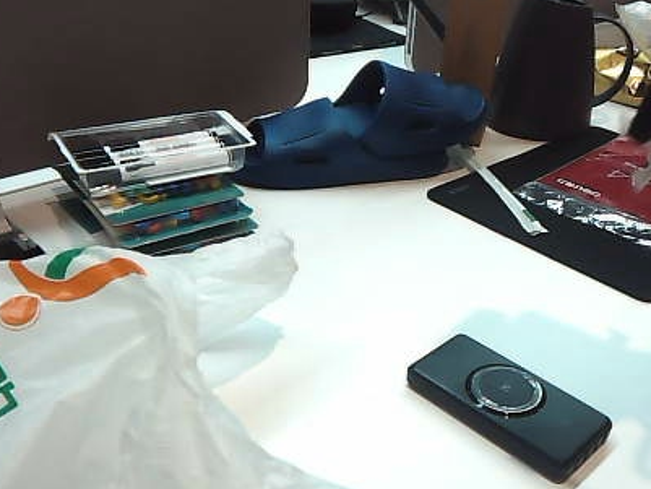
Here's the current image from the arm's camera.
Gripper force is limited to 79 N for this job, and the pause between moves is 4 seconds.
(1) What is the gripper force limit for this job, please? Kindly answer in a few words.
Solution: It's 79 N.
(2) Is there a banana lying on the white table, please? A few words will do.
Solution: No, there isn't.
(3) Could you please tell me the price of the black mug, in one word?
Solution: Unknown
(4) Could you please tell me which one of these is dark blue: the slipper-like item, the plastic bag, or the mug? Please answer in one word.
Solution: Slipper
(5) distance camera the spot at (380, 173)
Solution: Around 85.6 cm.
